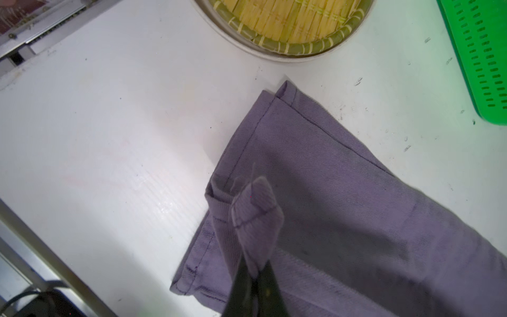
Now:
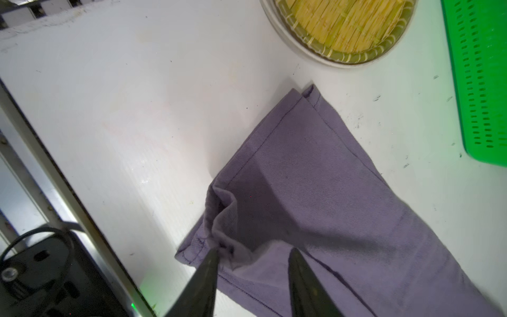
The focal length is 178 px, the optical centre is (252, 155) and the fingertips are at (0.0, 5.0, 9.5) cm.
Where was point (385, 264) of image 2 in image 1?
[398, 259]
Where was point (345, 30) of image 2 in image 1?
[303, 17]
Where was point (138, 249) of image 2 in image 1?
[125, 294]
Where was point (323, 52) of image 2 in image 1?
[279, 50]
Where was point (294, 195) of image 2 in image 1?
[289, 203]
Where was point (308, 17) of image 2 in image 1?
[256, 14]
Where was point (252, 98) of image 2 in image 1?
[214, 116]
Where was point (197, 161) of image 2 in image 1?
[168, 194]
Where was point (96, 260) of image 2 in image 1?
[86, 312]
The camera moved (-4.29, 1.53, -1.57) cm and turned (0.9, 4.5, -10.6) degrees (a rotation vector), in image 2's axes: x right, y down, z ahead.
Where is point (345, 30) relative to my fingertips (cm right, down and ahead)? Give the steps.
Match in image 1: (303, 17)
Lens distortion: small
With the camera's turn undone = (303, 17) rotated by (-0.9, -4.5, 10.6) degrees = (311, 35)
Parallax in x = 311 - 345 = -34 px
Pixels from centre = 311 - 252 = 59 px
Depth = (focal length * move right - pixels from centre * move ahead) / parallax = (178 * (-4.29) - 59 * (-1.57)) / (-34) = (-763.62 - (-92.63)) / (-34) = -670.99 / (-34) = 19.7 cm
Right of the camera: about 10.4 cm
Down from the camera: about -13.0 cm
Offset = (right, down, depth) - fingertips = (10.4, -13.0, 19.7) - (0.0, 5.0, 9.5) = (10.4, -18.0, 10.2) cm
Between the fingers? no
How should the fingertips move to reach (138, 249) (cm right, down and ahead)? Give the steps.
Match in image 1: (125, 294)
Lens distortion: small
With the camera's turn undone = (125, 294) rotated by (-0.9, -4.5, 10.6) degrees = (75, 279)
Parallax in x = 75 - 138 = -63 px
Pixels from centre = 75 - 252 = -177 px
Depth = (focal length * move right - pixels from centre * move ahead) / parallax = (178 * (-4.29) - (-177) * (-1.57)) / (-63) = (-763.62 - 277.89) / (-63) = -1041.51 / (-63) = 16.5 cm
Right of the camera: about -10.6 cm
Down from the camera: about 8.2 cm
Offset = (right, down, depth) - fingertips = (-10.6, 8.2, 16.5) - (0.0, 5.0, 9.5) = (-10.6, 3.2, 7.0) cm
Between the fingers? no
